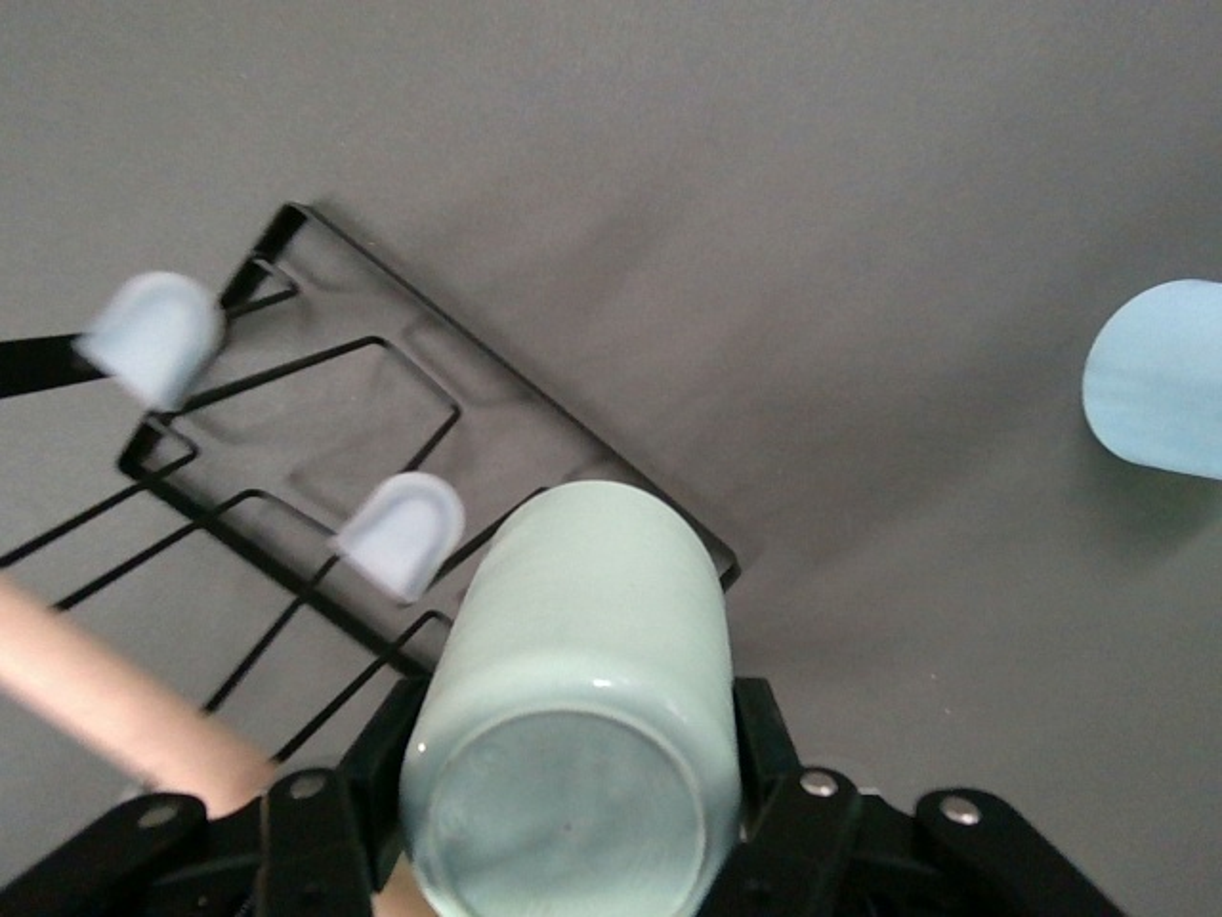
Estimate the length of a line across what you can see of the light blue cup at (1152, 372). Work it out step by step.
Physical span ≈ 7.2 cm
Opposite edges: (1152, 289), (1152, 465)
Span in the image = 465 - 289 = 176 px
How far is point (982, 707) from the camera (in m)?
0.338
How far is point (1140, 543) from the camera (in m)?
0.321
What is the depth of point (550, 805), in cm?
11.3
